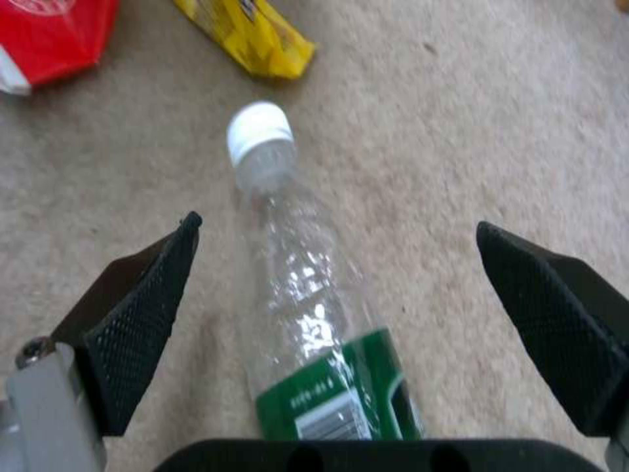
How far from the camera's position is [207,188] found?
18.9 centimetres

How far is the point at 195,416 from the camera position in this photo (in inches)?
6.01

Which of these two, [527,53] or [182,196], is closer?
[182,196]

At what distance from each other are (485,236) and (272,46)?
15.9cm

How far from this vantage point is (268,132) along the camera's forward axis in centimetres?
16.4

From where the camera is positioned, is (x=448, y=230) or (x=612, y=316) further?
(x=448, y=230)

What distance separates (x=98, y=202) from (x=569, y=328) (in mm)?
202

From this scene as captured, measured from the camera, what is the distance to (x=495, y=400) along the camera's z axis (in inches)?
7.95

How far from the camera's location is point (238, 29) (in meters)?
0.210

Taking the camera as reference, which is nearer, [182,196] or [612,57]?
[182,196]

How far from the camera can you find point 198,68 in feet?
0.705

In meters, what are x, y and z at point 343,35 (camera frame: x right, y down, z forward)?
(0.025, -0.128, 0.268)

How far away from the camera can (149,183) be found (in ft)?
0.591

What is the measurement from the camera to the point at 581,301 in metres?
0.077

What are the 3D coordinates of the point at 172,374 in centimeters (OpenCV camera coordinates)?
(-6.9, 5.0, 15.5)

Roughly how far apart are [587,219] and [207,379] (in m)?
0.335

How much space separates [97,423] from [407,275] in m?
0.180
